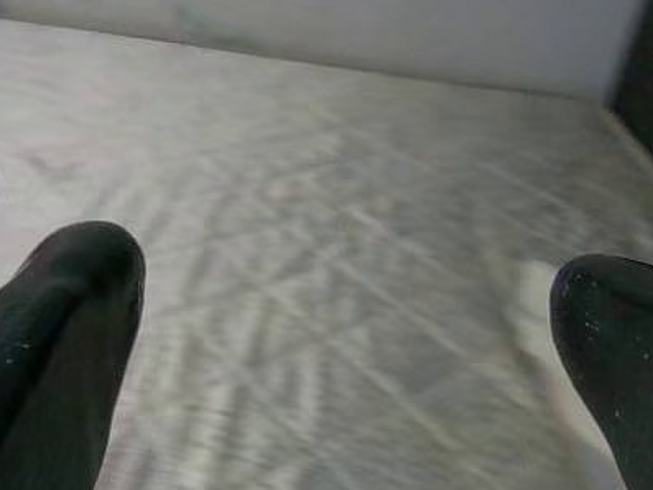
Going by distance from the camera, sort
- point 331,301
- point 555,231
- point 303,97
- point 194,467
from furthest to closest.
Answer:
point 303,97 → point 555,231 → point 331,301 → point 194,467

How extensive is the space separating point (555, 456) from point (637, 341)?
513mm

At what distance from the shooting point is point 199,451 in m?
0.497

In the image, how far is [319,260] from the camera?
725 mm

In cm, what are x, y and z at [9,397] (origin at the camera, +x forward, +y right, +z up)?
(6.2, -3.0, -1.4)

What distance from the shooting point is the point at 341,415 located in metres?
0.548

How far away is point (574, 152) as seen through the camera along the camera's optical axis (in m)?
1.056

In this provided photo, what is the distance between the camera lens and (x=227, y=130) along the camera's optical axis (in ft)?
3.163

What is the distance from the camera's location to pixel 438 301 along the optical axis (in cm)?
69.6

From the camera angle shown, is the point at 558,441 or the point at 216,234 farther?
the point at 216,234

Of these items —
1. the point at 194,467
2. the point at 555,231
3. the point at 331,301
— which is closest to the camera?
the point at 194,467

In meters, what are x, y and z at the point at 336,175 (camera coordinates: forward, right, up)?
(0.896, 0.012, 0.093)

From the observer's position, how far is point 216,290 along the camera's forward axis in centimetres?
65.9

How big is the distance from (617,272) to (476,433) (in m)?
0.497

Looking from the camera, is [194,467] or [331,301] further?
[331,301]

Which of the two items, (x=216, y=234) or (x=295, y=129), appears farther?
(x=295, y=129)

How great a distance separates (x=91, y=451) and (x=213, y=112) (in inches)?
38.12

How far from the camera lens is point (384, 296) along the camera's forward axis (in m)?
0.688

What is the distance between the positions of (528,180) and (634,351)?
3.021 feet

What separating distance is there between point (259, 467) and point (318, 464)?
0.146 feet

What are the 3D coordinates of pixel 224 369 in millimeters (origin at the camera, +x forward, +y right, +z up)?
(571, -87, -106)

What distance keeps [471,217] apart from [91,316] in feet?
2.628

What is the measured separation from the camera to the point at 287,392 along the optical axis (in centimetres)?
56.0
